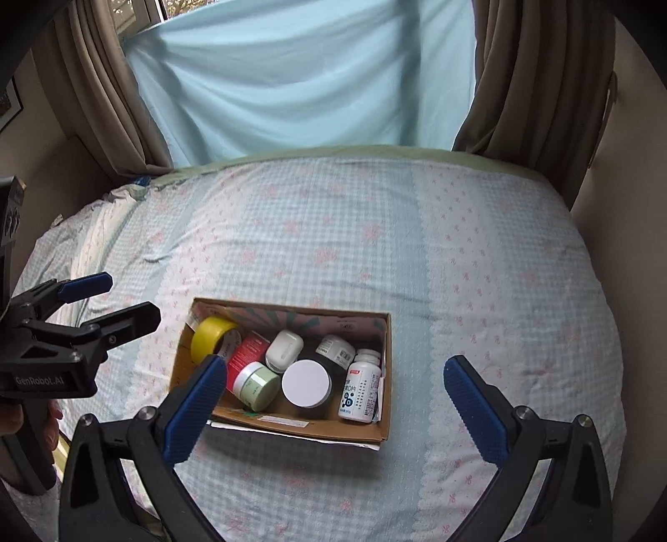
The distance between the lens and the spot at pixel (203, 137) is 895 mm.
The distance between the lens and the spot at pixel (311, 186) is 611 mm.
The difference in camera distance, the spot at pixel (314, 87) minus the spot at pixel (265, 242), is 159 mm.
The direct distance between the spot at pixel (203, 137) and the spot at pixel (265, 242) works out to 800 mm.
Between the spot at pixel (517, 316) and the spot at pixel (485, 158), the one that comes first in depth is the spot at pixel (517, 316).
In camera coordinates, the spot at pixel (317, 245) has a depth of 517 mm.
